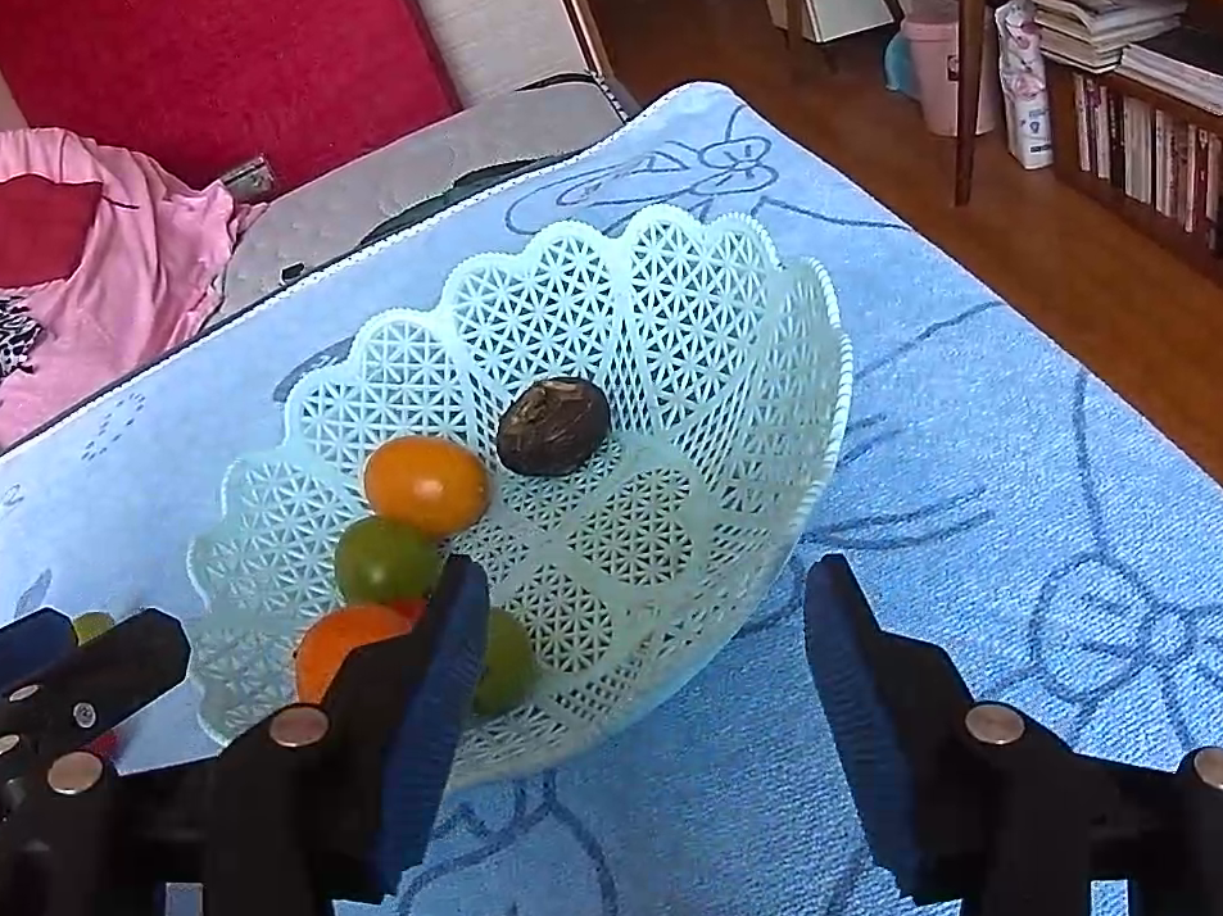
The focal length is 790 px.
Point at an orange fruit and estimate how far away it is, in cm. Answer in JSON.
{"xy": [430, 484], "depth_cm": 25.2}
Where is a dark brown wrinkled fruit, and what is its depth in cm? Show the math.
Position in the image: (552, 431)
Edges: (498, 427), (610, 427)
Apparent size = 610 - 498 = 112 px
Real size ≈ 3.8 cm
Depth = focal length · real size / apparent size = 790 · 3.8 / 112 = 26.8 cm
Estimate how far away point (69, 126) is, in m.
2.538
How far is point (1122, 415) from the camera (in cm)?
21.3
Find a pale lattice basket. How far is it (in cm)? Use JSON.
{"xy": [630, 565], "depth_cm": 22.7}
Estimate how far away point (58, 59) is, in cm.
239.3
